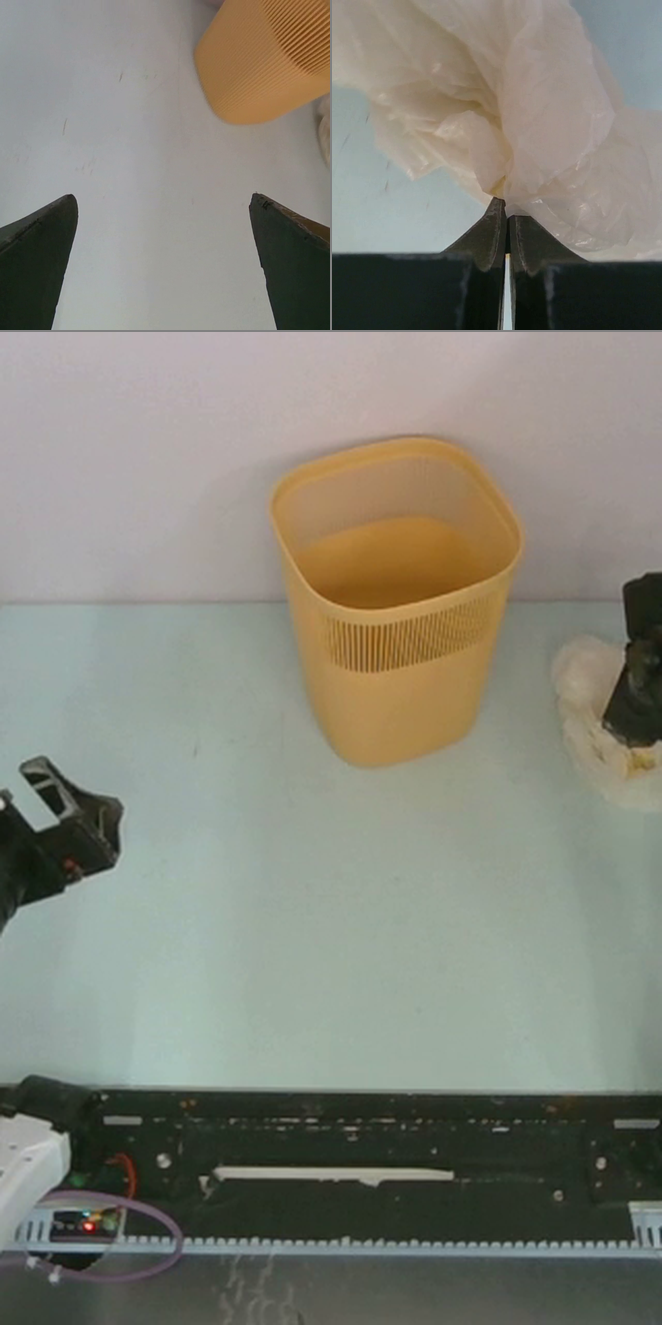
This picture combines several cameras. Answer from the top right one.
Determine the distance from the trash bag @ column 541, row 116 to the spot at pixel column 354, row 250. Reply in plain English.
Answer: Measured in 3D, the distance from the trash bag @ column 541, row 116 to the spot at pixel column 354, row 250 is 222 mm.
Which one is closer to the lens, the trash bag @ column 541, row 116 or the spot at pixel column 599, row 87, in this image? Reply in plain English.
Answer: Between the trash bag @ column 541, row 116 and the spot at pixel column 599, row 87, the one closer to the camera is the trash bag @ column 541, row 116.
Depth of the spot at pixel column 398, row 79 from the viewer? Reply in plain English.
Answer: From where the picture was taken, the spot at pixel column 398, row 79 is about 219 mm away.
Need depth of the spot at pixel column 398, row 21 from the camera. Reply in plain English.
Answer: The camera sees the spot at pixel column 398, row 21 at a depth of 206 mm.
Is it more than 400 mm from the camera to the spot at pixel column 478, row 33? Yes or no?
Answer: no
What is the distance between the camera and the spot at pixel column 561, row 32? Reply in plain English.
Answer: The spot at pixel column 561, row 32 has a depth from the camera of 186 mm.
